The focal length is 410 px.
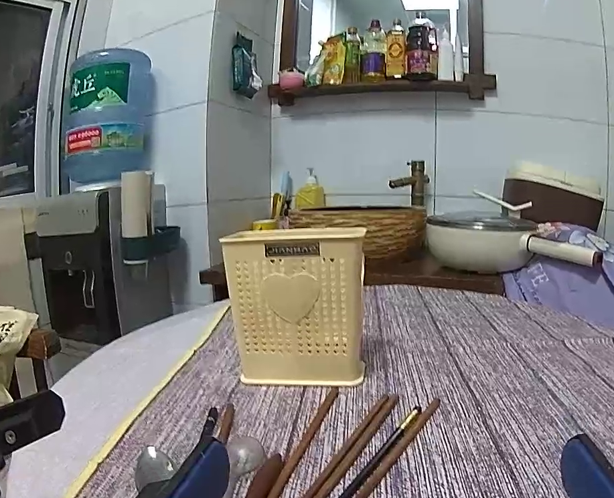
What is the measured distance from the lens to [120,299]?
1.036 meters

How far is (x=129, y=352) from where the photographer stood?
532 millimetres

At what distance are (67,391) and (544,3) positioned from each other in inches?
64.18

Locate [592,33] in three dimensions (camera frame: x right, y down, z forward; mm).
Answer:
(905, -810, 1029)

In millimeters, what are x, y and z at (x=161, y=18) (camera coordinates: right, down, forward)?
(-512, -770, 1152)

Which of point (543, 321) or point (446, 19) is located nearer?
point (543, 321)

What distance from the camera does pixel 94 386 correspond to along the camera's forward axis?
16.89 inches

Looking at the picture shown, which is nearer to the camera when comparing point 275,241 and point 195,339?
point 275,241

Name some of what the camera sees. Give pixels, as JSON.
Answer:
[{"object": "blue water jug", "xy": [104, 115]}]

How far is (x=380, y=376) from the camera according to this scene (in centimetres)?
41.7

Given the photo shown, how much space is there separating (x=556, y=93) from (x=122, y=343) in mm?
1383

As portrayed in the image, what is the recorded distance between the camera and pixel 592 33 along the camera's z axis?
102.8cm

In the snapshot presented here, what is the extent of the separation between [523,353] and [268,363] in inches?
11.82

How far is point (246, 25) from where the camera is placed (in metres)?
1.255

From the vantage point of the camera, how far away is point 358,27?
1343 mm

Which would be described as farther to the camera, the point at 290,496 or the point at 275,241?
the point at 275,241

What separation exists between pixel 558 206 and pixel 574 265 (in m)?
0.279

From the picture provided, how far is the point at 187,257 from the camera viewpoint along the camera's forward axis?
47.76 inches
